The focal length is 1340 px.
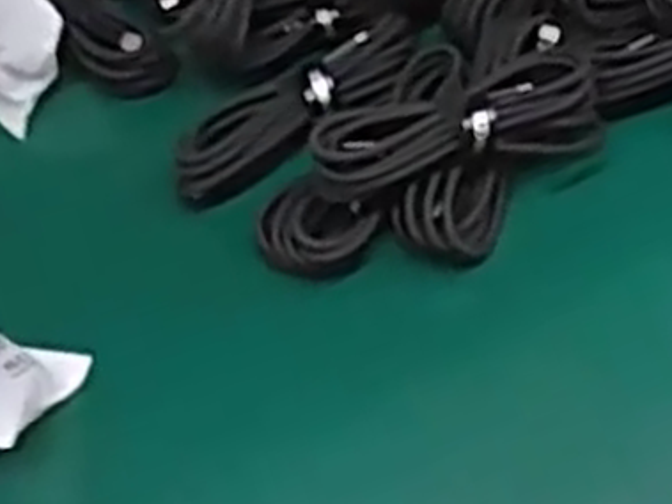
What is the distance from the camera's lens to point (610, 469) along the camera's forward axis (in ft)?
1.541

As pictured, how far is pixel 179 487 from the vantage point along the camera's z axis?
479 mm

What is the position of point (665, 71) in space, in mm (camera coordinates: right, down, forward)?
(130, -71, 514)

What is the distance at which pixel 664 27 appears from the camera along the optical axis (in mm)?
505

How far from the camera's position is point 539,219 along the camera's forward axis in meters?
0.495

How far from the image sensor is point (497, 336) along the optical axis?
0.487m

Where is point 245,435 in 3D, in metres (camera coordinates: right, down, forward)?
(-0.031, 0.065, 0.485)

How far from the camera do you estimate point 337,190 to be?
1.618 ft

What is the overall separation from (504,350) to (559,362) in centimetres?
2.0

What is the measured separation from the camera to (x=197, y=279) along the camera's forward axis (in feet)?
1.686

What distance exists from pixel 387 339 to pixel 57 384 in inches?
4.67

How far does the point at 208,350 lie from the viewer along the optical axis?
0.499m

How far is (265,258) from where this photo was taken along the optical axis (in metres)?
0.509

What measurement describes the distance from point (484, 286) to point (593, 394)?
0.056m

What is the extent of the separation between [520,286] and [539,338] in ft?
0.067

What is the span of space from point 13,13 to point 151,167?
0.085 metres

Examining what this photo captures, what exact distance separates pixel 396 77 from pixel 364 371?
119 mm

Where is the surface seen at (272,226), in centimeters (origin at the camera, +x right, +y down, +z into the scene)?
(-2.3, -1.0, 50.0)
